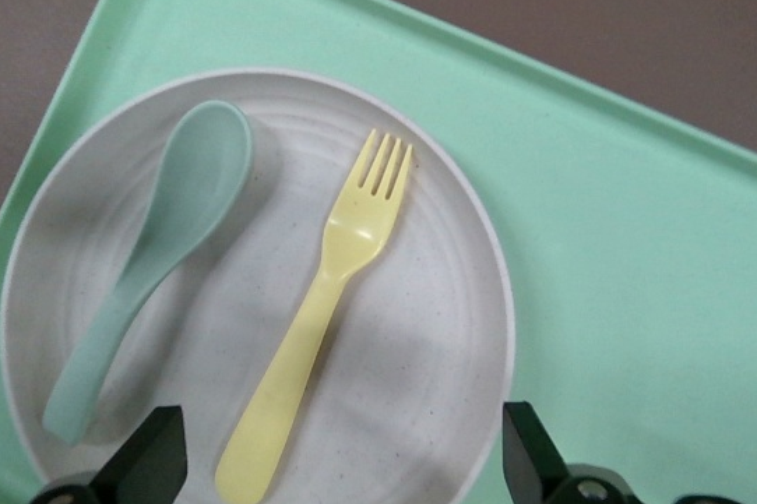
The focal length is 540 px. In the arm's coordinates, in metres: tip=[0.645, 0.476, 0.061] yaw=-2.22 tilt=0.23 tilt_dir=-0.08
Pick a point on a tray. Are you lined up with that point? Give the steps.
Tray: pixel (664, 247)
Spot straight below the gripper: (369, 377)
Offset right in the image ≈ 0.117 m
Offset up in the image ≈ 0.050 m
Image right, in the arm's axes = (cos(yaw), sin(yaw)) = (cos(-2.22), sin(-2.22)) = (-0.605, -0.797)
Image up, in the arm's axes = (-sin(yaw), cos(yaw)) = (0.797, -0.605)
Move = offset right · image right + offset up · image up = 0.117 · (-0.605, -0.797) + 0.050 · (0.797, -0.605) = (-0.031, -0.123) m
Goal = tip + move = (0.645, 0.476) + (-0.031, -0.123) = (0.614, 0.353) m
Length of the move = √((-0.031)² + (-0.123)²) = 0.127 m
Lined up (within 0.02 m)? 0.127 ≥ 0.02, so no
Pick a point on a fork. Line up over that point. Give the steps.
Fork: pixel (366, 208)
Spot straight below the gripper: (369, 377)
Offset right in the image ≈ 0.001 m
Offset up in the image ≈ 0.068 m
Image right, in the arm's axes = (cos(yaw), sin(yaw)) = (cos(-2.22), sin(-2.22)) = (-0.605, -0.797)
Image up, in the arm's axes = (-sin(yaw), cos(yaw)) = (0.797, -0.605)
Move = offset right · image right + offset up · image up = 0.001 · (-0.605, -0.797) + 0.068 · (0.797, -0.605) = (0.054, -0.042) m
Goal = tip + move = (0.645, 0.476) + (0.054, -0.042) = (0.699, 0.434) m
Length of the move = √(0.054² + (-0.042)²) = 0.068 m
Lined up before moving (within 0.02 m)? 0.068 ≥ 0.02, so no
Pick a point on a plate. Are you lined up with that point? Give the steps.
Plate: pixel (397, 426)
Spot straight below the gripper: (369, 377)
Offset right in the image ≈ 0.010 m
Offset up in the image ≈ -0.019 m
Image right, in the arm's axes = (cos(yaw), sin(yaw)) = (cos(-2.22), sin(-2.22)) = (-0.605, -0.797)
Image up, in the arm's axes = (-sin(yaw), cos(yaw)) = (0.797, -0.605)
Move = offset right · image right + offset up · image up = 0.010 · (-0.605, -0.797) + (-0.019) · (0.797, -0.605) = (-0.021, 0.004) m
Goal = tip + move = (0.645, 0.476) + (-0.021, 0.004) = (0.624, 0.480) m
Length of the move = √((-0.021)² + 0.004²) = 0.021 m
Lined up (within 0.02 m)? 0.021 ≥ 0.02, so no
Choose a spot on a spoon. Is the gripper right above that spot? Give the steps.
Spoon: pixel (207, 157)
Spot straight below the gripper: (369, 377)
Offset right in the image ≈ -0.062 m
Offset up in the image ≈ 0.090 m
Image right, in the arm's axes = (cos(yaw), sin(yaw)) = (cos(-2.22), sin(-2.22)) = (-0.605, -0.797)
Image up, in the arm's axes = (-sin(yaw), cos(yaw)) = (0.797, -0.605)
Move = offset right · image right + offset up · image up = -0.062 · (-0.605, -0.797) + 0.090 · (0.797, -0.605) = (0.109, -0.005) m
Goal = tip + move = (0.645, 0.476) + (0.109, -0.005) = (0.754, 0.471) m
Length of the move = √(0.109² + (-0.005)²) = 0.109 m
Lined up (within 0.02 m)? 0.109 ≥ 0.02, so no
